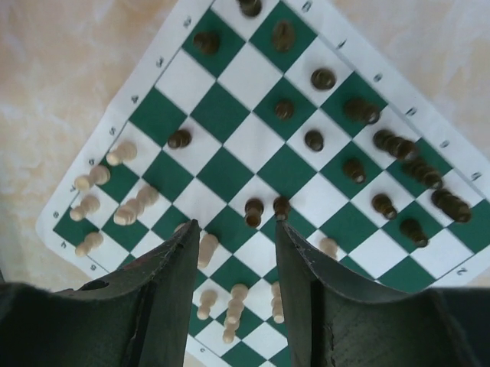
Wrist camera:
Give the coordinates of the dark pawn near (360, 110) relative to where the fingertips meet when the gripper is closed, in mm, camera axes x right, y down, z forward. (80, -70, 49)
